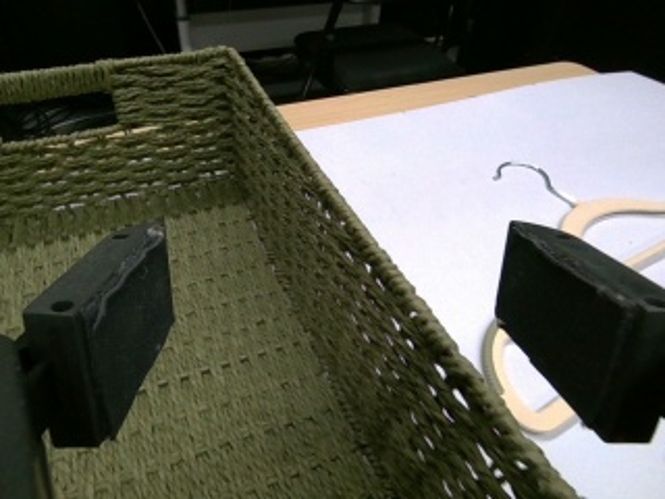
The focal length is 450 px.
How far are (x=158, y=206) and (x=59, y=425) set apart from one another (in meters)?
0.324

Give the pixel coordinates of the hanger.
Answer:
(582, 217)

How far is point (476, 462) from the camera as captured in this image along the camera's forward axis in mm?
147

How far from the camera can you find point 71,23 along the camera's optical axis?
1.397 meters

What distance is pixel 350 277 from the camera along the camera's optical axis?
0.674ft

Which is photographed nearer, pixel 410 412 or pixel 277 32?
pixel 410 412

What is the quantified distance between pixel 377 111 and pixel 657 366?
53.7cm

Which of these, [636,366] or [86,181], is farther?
[86,181]

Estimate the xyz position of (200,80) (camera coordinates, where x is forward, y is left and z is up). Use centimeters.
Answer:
(33.9, 10.1, 12.9)

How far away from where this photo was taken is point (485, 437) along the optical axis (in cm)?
14.1

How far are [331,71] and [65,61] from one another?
39.58 inches

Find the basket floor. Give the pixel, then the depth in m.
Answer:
(262,414), 0.246 m

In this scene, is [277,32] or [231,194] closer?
[231,194]

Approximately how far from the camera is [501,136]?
50.8cm

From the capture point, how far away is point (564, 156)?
0.485 m

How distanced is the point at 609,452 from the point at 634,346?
9.08 inches

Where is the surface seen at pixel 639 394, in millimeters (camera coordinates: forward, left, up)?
(76, -50, -24)

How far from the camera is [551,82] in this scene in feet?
2.055

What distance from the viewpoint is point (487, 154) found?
47.7 cm
